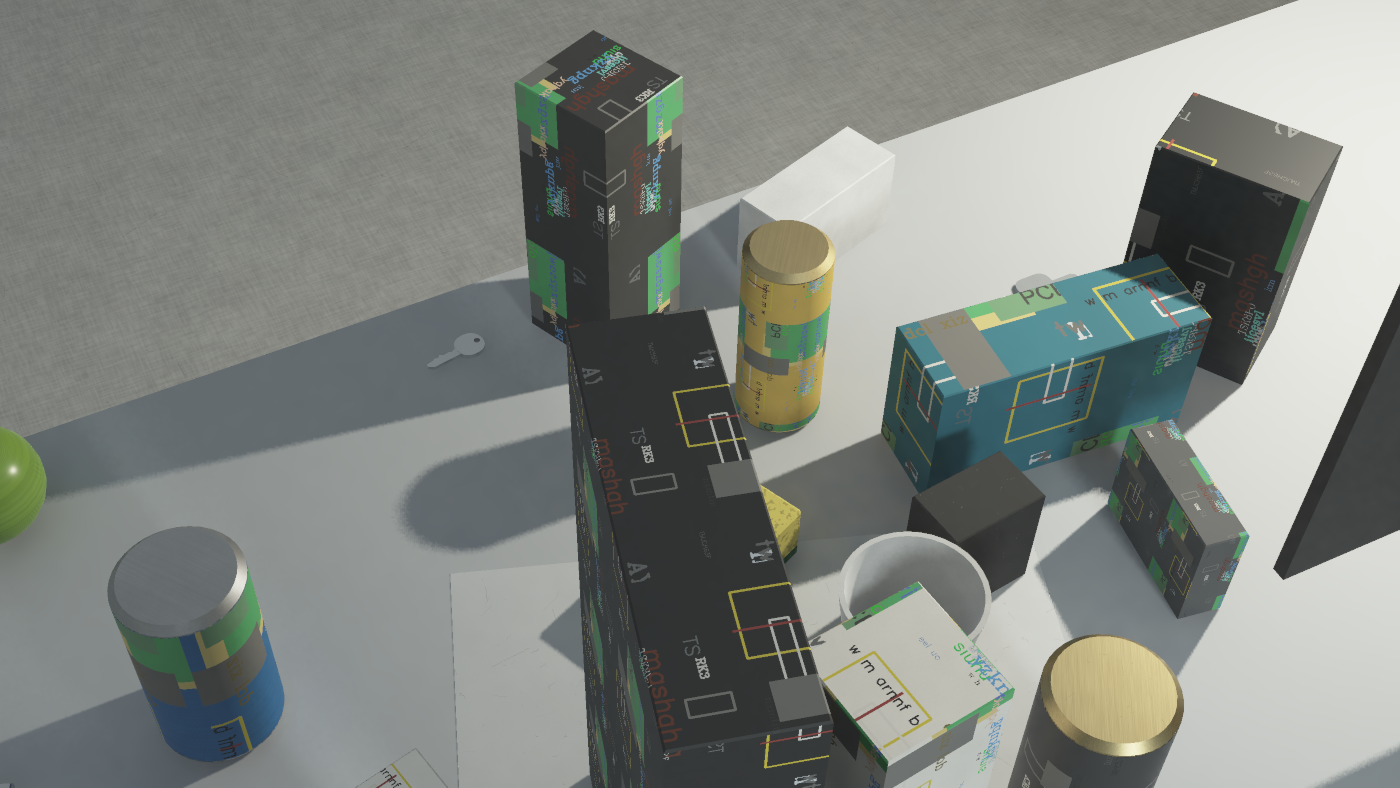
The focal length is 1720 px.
Query: distance camera the can at 783,324
(in centimetres) Answer in JSON.
Result: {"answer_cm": 98.4}
Query: narrower than 2 centimetres, the can at 783,324? Answer in JSON.
Result: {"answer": false}
